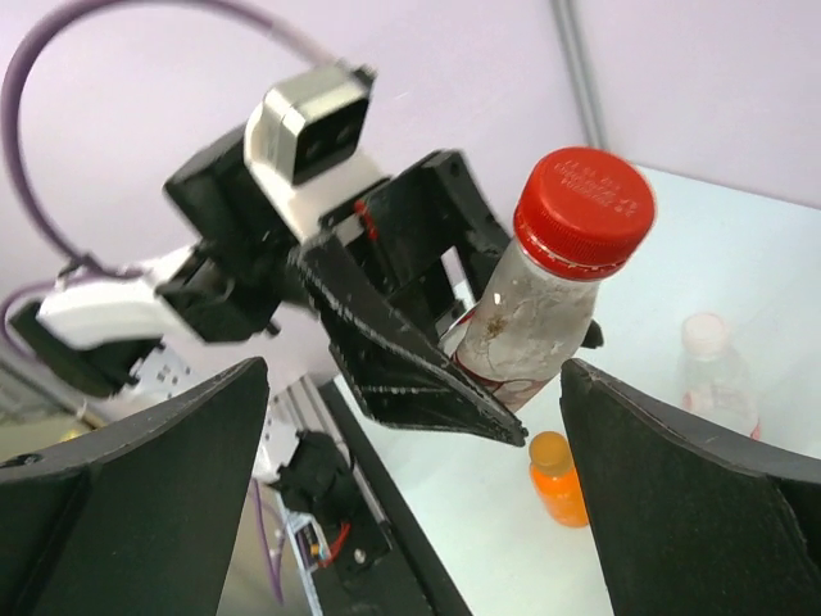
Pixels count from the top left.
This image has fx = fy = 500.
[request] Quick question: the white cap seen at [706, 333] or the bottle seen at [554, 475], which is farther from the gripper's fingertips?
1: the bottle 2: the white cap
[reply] 1: the bottle
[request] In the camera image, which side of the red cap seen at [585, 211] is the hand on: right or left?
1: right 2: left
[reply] 2: left
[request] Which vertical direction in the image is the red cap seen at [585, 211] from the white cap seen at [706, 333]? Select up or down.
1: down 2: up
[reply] 2: up
